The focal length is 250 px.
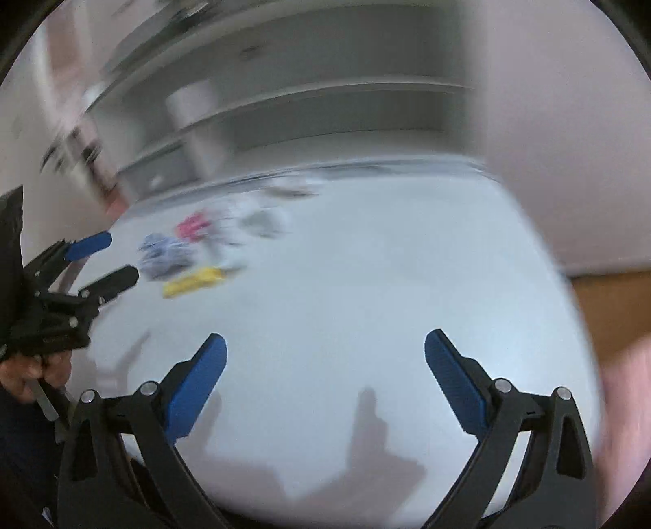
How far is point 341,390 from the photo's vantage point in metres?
0.147

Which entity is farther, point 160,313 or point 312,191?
point 312,191

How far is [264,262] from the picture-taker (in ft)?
0.776

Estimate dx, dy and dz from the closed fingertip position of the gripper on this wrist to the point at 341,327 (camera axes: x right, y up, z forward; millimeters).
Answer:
(9, -7, 49)

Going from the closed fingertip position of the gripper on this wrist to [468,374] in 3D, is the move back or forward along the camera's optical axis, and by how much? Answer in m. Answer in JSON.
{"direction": "back", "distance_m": 0.060}

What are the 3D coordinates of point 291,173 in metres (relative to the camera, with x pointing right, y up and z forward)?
(-0.049, 0.126, 0.321)

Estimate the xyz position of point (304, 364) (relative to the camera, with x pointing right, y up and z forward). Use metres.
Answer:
(-0.017, -0.067, 0.163)

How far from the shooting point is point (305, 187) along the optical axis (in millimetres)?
294

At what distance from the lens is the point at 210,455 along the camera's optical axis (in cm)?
12.2

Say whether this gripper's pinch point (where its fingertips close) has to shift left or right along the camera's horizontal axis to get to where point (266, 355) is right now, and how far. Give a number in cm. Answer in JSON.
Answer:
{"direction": "left", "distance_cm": 4.7}

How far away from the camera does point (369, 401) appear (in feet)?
0.456

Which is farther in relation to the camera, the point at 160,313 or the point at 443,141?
the point at 443,141

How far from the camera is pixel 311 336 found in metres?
0.177

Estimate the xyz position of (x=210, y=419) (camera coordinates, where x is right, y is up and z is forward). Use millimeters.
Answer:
(-85, -111, 142)

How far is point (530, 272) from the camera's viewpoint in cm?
17.0

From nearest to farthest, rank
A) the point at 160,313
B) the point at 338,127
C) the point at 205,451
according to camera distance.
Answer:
the point at 205,451 → the point at 160,313 → the point at 338,127

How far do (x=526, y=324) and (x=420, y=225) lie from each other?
13.8 cm

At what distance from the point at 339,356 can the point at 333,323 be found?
0.026 m

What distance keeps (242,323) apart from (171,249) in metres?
0.121

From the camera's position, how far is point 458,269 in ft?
0.625

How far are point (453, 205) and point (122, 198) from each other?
0.698m

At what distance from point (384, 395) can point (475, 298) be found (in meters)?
0.102

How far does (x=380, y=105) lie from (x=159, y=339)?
0.501 meters

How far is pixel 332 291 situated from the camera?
0.201m

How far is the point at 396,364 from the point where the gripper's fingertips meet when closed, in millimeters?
57

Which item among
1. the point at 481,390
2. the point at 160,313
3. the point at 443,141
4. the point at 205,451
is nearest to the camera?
the point at 481,390

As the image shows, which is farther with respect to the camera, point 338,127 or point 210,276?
point 338,127
